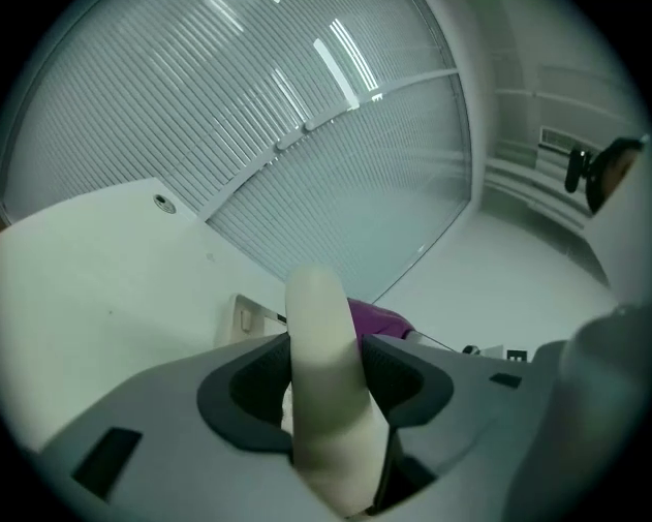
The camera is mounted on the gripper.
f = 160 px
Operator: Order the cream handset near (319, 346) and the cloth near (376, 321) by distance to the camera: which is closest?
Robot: The cream handset is closer to the camera.
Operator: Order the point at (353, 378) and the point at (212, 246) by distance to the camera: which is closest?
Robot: The point at (353, 378) is closer to the camera.
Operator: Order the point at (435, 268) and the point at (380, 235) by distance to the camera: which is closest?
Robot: The point at (380, 235) is closer to the camera.
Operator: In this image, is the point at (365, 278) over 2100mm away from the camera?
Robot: Nope.
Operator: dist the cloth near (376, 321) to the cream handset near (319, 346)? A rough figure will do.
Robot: About 122mm apart.
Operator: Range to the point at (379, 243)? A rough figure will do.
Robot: About 832mm.
